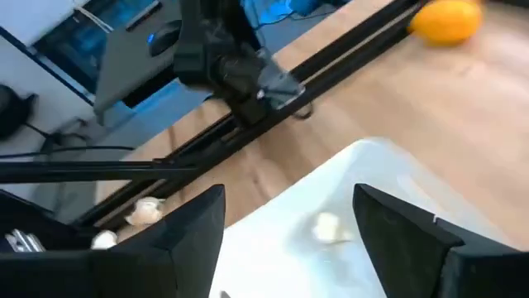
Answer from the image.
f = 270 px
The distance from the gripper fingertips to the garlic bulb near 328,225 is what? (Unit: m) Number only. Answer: 0.170
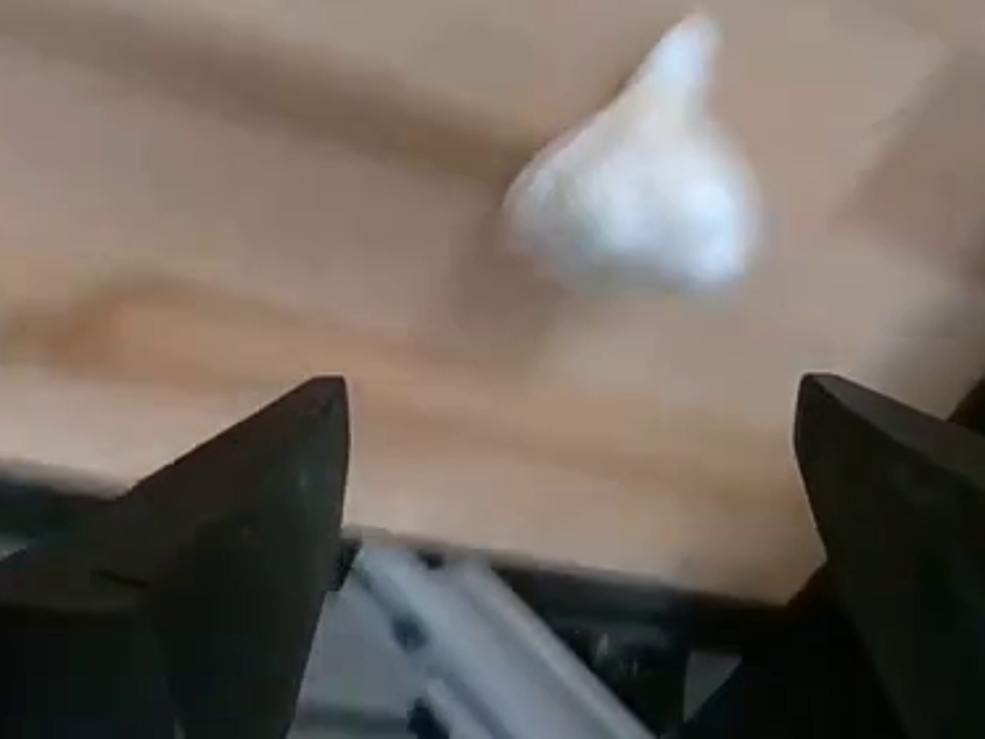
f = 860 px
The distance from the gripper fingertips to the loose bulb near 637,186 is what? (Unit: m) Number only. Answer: 0.030
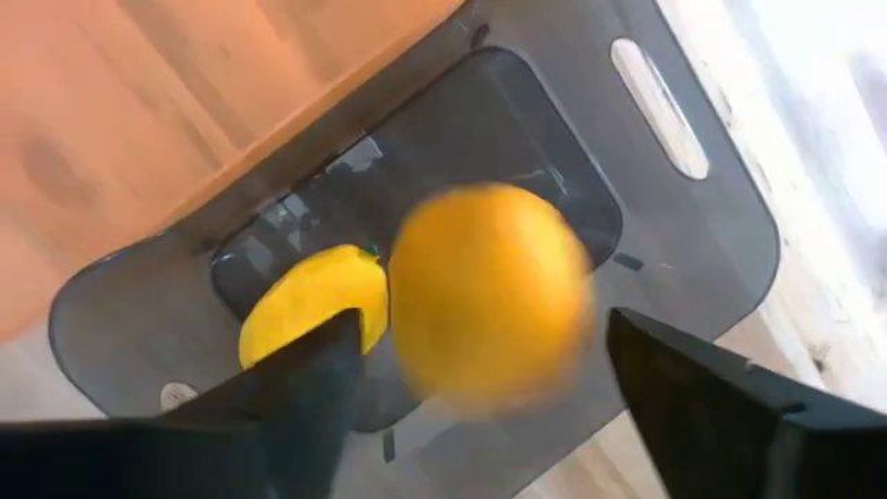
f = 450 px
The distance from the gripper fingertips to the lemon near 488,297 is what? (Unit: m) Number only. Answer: 0.016
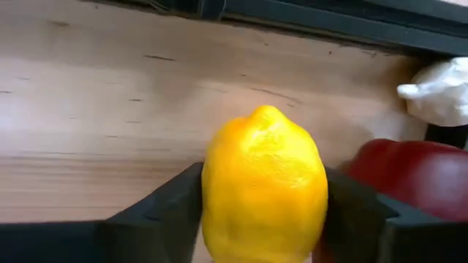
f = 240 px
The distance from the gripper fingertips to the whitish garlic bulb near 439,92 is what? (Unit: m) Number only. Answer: 0.090
